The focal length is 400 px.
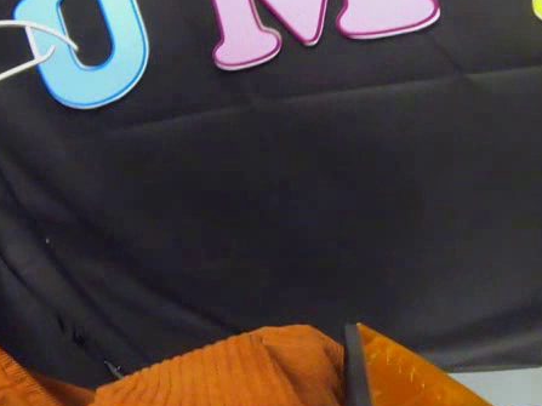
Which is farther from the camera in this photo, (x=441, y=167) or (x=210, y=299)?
(x=210, y=299)

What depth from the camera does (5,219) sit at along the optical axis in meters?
0.876

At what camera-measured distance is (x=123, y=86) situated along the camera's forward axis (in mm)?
620

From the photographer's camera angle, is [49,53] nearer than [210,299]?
Yes

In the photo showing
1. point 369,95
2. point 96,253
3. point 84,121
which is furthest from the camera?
point 96,253

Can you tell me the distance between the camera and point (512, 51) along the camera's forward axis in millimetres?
426

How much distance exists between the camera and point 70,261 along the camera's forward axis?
3.169 ft

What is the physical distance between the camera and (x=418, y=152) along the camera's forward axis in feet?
1.866

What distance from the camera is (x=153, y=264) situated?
883mm

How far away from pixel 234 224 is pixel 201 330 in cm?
47.6

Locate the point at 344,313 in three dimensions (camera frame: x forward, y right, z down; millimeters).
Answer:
(851, 162, 293)

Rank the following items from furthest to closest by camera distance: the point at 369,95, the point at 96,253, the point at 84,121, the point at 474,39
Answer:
the point at 96,253
the point at 84,121
the point at 369,95
the point at 474,39

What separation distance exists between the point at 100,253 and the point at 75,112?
0.419 metres

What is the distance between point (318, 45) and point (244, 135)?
206 millimetres

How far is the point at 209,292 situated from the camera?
0.901 metres

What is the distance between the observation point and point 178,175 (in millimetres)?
704

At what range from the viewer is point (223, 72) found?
0.567 meters

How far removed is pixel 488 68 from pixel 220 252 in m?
0.634

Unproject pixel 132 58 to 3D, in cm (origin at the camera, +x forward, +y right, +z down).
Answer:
(58.5, -24.3, -26.6)

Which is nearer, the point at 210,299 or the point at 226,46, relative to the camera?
the point at 226,46

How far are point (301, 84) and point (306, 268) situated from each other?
42.3cm

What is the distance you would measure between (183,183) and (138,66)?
0.841 ft

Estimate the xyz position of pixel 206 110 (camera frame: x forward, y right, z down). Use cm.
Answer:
(61.4, -10.8, -16.8)
